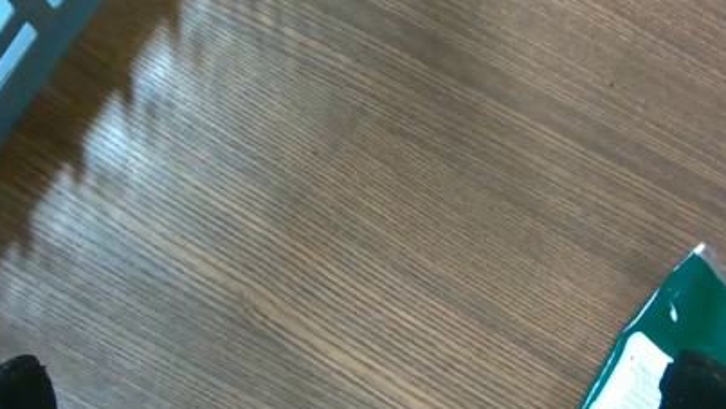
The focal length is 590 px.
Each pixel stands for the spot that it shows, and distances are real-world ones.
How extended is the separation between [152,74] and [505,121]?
15.7cm

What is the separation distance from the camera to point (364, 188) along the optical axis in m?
0.25

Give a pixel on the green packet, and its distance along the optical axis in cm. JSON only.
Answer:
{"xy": [627, 395], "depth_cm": 24.3}

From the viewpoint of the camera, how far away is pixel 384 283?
0.815ft

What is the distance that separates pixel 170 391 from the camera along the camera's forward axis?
23.4 centimetres

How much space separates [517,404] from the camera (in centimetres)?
24.8

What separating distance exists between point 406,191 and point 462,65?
0.211 feet

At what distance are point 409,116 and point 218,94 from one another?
0.275 ft

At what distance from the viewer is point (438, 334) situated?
24.8cm

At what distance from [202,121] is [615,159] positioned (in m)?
0.18

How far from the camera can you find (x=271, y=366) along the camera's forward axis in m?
0.24

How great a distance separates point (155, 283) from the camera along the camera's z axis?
0.24 m

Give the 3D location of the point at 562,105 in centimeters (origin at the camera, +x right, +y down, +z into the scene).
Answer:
(9.2, -4.6, 26.7)

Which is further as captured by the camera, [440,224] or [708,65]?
[708,65]

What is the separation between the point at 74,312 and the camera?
9.20 inches

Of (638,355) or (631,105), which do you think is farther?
(631,105)

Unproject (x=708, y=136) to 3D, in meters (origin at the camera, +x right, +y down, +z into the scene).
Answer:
(0.163, -0.032, 0.273)

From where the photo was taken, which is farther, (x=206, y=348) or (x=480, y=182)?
(x=480, y=182)
